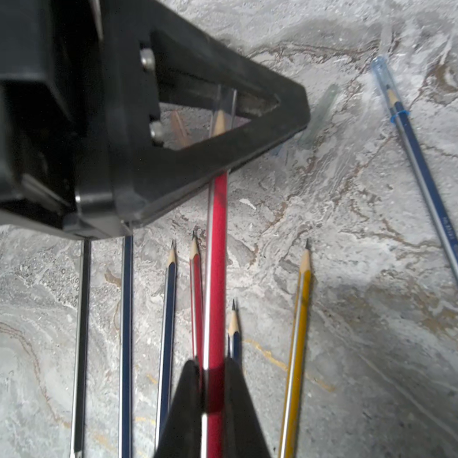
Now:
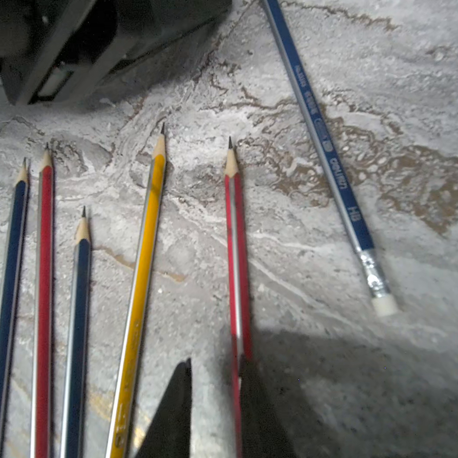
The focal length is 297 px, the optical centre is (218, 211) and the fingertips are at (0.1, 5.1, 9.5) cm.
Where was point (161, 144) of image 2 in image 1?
[307, 258]
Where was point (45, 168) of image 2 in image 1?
[195, 256]
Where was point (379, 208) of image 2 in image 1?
out of view
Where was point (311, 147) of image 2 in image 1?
[457, 293]
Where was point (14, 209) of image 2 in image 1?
[167, 286]
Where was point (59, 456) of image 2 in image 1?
out of view
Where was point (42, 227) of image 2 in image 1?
[196, 310]
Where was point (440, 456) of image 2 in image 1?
out of view
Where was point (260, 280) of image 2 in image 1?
[409, 409]
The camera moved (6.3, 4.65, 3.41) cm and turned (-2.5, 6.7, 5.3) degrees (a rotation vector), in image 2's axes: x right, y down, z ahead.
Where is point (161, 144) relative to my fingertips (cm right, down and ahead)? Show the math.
In image 1: (307, 258)
Lens distortion: small
With the camera's turn undone = (307, 258) rotated by (2.5, -6.7, -5.3) degrees = (273, 237)
Disparity in x = 273 - 161 = 112 px
Pixels from centre = 273 - 218 = 55 px
Depth = (focal length * move right - pixels from centre * move ahead) / disparity = (297 * 6.3 - 55 * 3.41) / 112 = (1871.1 - 187.55) / 112 = 1683.55 / 112 = 15.0 cm
Right of the camera: about -2.9 cm
Down from the camera: about -3.2 cm
From the fingertips = (right, down, depth) - fingertips = (-2.9, -3.2, 15.0) - (0.1, 5.1, 9.5) = (-3.0, -8.3, 5.5) cm
Would closing now pinch that exact spot? no
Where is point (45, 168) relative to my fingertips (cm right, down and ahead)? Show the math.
In image 1: (195, 256)
Lens distortion: small
With the camera's turn undone = (195, 256) rotated by (2.5, -6.7, -5.3) degrees = (164, 247)
Disparity in x = 164 - 45 = 119 px
Pixels from centre = 164 - 218 = -54 px
Depth = (focal length * move right - pixels from centre * move ahead) / disparity = (297 * 6.3 - (-54) * 3.41) / 119 = (1871.1 - (-184.14)) / 119 = 2055.24 / 119 = 17.3 cm
Right of the camera: about -10.1 cm
Down from the camera: about -2.3 cm
From the fingertips = (right, down, depth) - fingertips = (-10.1, -2.3, 17.3) - (0.1, 5.1, 9.5) = (-10.2, -7.4, 7.8) cm
Would closing now pinch that exact spot? no
